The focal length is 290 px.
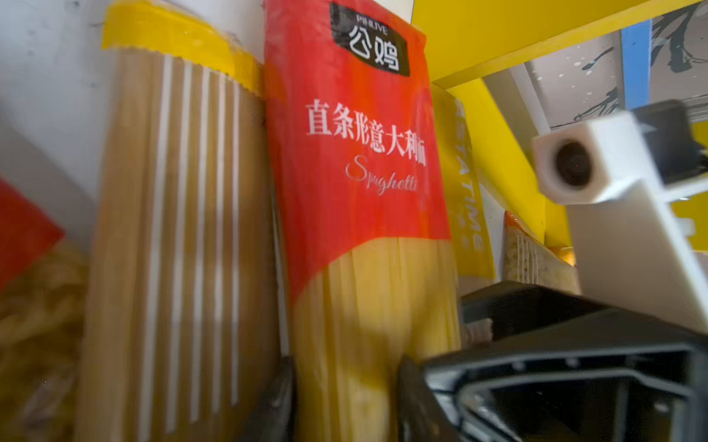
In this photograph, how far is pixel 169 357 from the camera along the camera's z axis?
0.076m

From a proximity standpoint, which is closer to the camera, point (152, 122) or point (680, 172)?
point (152, 122)

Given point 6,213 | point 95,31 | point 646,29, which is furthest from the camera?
point 646,29

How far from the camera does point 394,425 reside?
0.091m

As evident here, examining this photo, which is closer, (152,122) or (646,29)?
(152,122)

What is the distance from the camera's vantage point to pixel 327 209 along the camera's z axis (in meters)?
0.092

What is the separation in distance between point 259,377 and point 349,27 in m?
0.119

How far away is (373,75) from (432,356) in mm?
99

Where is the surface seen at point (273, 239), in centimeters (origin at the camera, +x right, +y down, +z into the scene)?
(-2.9, 0.6, 10.6)

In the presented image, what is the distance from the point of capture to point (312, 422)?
8.6 centimetres

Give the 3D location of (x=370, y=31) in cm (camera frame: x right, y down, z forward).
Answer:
(0.6, -7.2, 11.5)

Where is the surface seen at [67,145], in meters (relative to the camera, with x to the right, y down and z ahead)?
(-0.092, -0.023, 0.090)

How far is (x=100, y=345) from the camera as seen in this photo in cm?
6.8

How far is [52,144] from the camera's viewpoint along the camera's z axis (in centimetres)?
8.7

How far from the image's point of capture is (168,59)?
0.084 metres

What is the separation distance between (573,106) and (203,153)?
90.1 cm

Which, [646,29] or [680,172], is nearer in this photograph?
[680,172]

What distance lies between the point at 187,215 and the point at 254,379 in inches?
1.99

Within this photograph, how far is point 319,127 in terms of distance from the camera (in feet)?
0.311

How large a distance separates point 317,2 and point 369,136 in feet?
0.164

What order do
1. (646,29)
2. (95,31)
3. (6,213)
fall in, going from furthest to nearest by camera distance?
(646,29) → (95,31) → (6,213)

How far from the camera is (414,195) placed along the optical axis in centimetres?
11.7

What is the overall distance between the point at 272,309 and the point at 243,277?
15 millimetres
